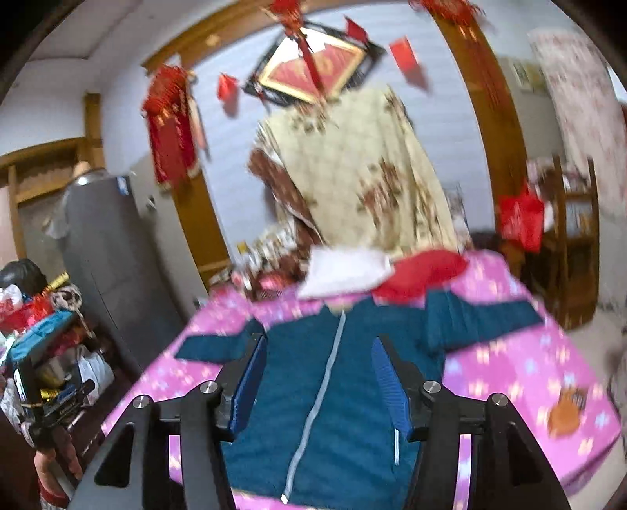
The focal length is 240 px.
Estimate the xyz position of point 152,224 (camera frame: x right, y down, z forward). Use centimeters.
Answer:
(-138.8, -45.3, 168.1)

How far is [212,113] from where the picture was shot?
1.24m

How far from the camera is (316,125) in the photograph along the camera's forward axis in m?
1.07

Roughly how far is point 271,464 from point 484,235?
146.5cm

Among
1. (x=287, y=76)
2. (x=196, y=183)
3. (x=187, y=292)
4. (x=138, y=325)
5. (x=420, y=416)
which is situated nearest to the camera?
(x=420, y=416)

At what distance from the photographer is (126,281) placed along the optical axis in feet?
3.95

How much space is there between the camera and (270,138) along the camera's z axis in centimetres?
111.8

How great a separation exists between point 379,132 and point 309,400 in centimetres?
118.0

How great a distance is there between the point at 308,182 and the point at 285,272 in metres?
0.49

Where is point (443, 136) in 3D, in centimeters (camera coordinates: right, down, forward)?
(72.8, -81.1, 106.7)

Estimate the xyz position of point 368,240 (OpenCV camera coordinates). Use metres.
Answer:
(0.283, -0.203, 1.262)

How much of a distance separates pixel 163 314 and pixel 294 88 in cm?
172.3

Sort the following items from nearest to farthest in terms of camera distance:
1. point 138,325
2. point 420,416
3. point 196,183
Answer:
point 420,416 < point 138,325 < point 196,183

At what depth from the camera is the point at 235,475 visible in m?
0.34

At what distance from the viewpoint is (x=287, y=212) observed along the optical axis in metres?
1.29

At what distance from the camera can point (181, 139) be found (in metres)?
1.28

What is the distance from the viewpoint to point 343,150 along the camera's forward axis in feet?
3.63

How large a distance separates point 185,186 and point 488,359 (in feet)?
6.19

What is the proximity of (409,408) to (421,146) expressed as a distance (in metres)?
1.22

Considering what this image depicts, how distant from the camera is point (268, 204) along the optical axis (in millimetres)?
1450

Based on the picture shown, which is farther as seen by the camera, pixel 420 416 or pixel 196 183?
pixel 196 183

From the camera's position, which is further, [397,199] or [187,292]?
[187,292]

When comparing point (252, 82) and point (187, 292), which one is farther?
point (187, 292)
